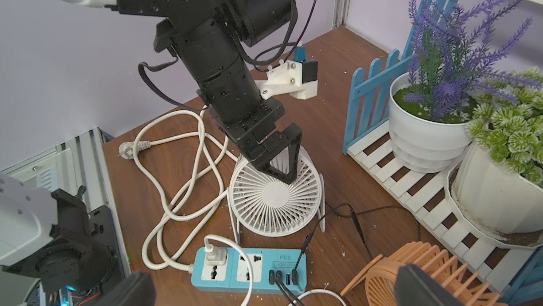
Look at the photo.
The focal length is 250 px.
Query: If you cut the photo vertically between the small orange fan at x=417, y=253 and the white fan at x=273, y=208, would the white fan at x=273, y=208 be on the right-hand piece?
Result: No
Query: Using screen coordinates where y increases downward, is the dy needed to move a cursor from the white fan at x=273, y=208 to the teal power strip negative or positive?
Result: Positive
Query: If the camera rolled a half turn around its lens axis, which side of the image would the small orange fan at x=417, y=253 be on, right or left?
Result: Left
